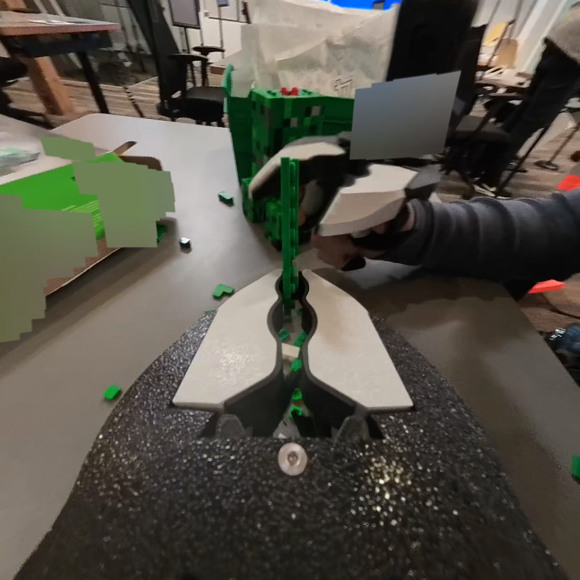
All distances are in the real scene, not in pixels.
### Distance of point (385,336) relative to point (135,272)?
26 cm

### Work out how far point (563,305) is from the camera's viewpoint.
132 cm

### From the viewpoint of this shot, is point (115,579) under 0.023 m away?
no

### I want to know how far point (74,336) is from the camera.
20 cm

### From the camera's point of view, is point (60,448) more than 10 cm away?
yes

